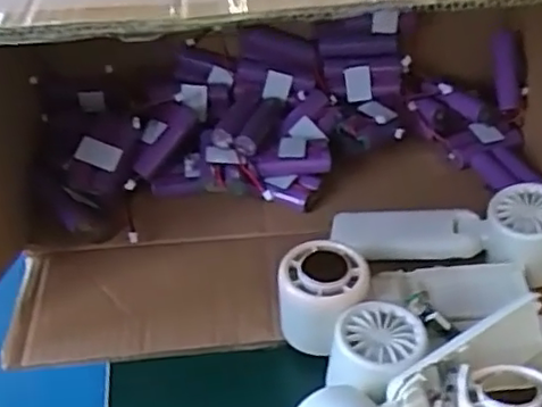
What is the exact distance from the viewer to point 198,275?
1.644 ft

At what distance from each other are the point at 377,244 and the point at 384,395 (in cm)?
13.9

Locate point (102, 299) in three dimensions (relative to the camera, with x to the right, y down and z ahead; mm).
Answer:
(-115, 68, 483)

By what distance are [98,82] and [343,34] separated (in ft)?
0.671

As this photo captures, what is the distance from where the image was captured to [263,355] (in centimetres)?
45.3

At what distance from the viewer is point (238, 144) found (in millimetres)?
535

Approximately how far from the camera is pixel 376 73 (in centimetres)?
57.5

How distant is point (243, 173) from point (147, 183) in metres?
0.078

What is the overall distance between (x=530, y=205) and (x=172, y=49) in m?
0.306

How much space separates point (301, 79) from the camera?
580 mm

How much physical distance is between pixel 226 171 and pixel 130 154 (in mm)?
77

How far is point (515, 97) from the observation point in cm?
56.7

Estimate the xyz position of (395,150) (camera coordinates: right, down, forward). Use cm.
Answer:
(10.8, -4.4, 58.4)

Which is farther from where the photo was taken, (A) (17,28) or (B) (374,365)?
(B) (374,365)

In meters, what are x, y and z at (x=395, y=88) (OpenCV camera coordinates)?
(0.108, -0.097, 0.583)

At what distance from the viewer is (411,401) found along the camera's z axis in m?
0.354

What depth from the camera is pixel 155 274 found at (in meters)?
0.501

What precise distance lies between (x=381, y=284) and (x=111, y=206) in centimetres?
21.6

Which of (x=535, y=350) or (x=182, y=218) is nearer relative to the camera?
(x=535, y=350)

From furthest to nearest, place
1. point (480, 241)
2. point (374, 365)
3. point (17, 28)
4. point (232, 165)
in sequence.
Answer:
point (232, 165) → point (480, 241) → point (374, 365) → point (17, 28)

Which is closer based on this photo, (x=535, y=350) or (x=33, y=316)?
(x=535, y=350)

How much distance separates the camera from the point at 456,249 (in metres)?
0.467

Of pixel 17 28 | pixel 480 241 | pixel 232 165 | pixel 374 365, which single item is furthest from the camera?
pixel 232 165
